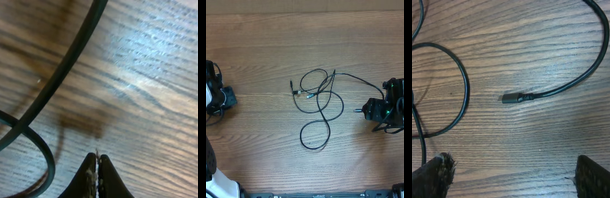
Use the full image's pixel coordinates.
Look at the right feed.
Give me the side offset to the black plug at pixel (510, 99), measured from the fingertips. Measure in centimetres.
=> I'd say 0.8 cm left.
Would the hand remain short of the black plug at pixel (510, 99) following a 22 cm forward move along its axis?
=> no
